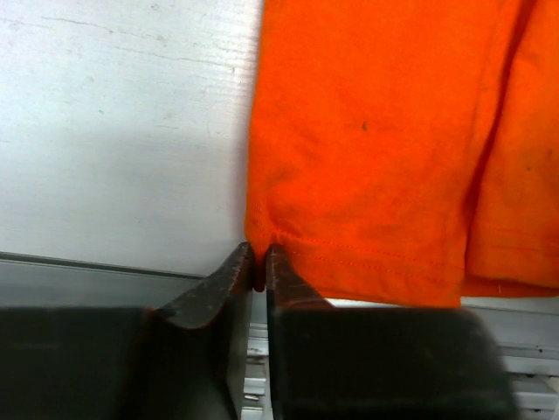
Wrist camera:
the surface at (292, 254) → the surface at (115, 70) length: 10.2 centimetres
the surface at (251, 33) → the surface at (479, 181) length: 11.6 centimetres
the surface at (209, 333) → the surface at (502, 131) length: 14.6 centimetres
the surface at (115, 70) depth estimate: 13.1 centimetres
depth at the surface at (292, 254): 14.8 centimetres
